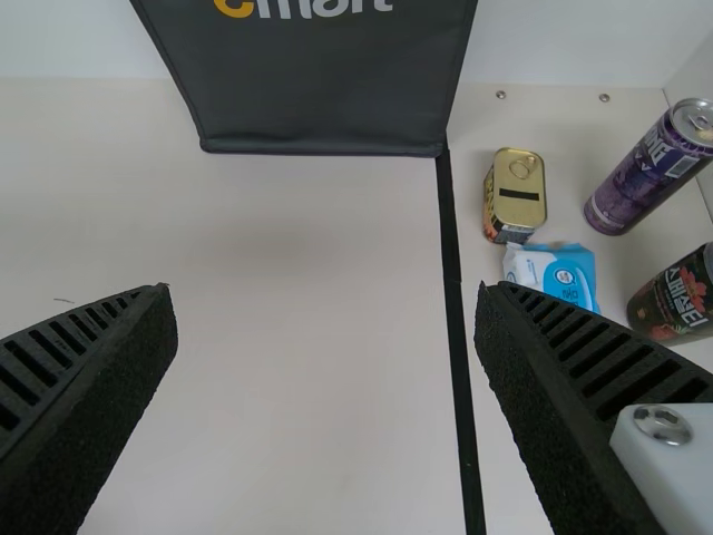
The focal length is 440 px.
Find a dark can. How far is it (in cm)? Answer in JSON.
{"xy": [672, 307], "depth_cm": 39.4}
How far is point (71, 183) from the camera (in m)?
0.518
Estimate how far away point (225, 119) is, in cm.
50.6
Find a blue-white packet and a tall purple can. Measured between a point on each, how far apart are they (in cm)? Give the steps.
Blue-white packet: pixel (560, 272), depth: about 42.3 cm
Tall purple can: pixel (674, 149), depth: about 38.1 cm
Gap across the image: about 13.6 cm
Depth gap = 42.3 - 38.1 = 4.2 cm
Total distance = sqrt(gap across the image^2 + depth gap^2) = sqrt(13.6^2 + 4.2^2) = 14.2 cm
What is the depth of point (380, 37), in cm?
40.6
